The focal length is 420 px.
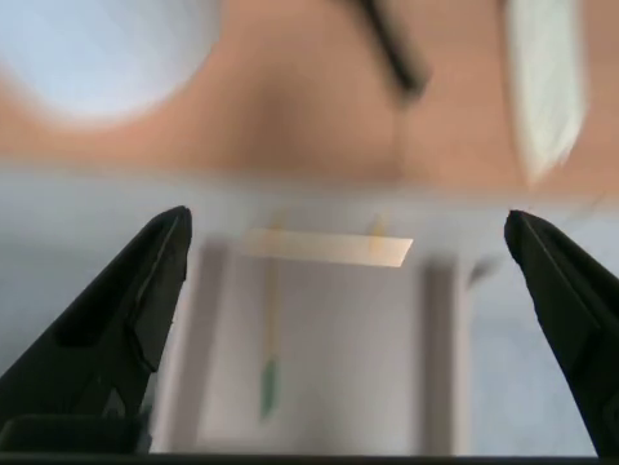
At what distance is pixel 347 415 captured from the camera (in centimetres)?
61.0

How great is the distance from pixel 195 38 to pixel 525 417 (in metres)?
0.95

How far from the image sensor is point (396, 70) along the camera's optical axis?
0.29 m

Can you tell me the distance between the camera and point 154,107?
28.8 cm

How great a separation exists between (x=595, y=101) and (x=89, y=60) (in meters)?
0.32

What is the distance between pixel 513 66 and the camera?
283mm

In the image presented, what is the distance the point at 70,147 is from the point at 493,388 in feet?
2.99

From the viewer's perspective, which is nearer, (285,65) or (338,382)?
(285,65)

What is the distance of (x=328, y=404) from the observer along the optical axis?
0.62 metres

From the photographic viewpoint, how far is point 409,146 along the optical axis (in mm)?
268

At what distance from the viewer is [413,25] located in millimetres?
303

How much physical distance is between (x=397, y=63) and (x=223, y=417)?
549 mm

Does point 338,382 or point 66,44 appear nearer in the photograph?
point 66,44

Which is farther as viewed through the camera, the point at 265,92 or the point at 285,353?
the point at 285,353

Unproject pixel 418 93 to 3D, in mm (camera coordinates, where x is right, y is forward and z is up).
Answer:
(73, 281, 93)

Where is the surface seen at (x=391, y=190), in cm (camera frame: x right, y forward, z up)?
(5.1, 26.1, 2.6)

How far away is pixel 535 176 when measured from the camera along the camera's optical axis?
0.26 metres

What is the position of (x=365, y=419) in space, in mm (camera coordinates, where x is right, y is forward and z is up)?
(81, 604, -268)

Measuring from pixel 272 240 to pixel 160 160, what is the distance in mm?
121

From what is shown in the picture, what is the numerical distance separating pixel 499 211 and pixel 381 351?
0.41 metres

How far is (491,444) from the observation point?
0.86 metres
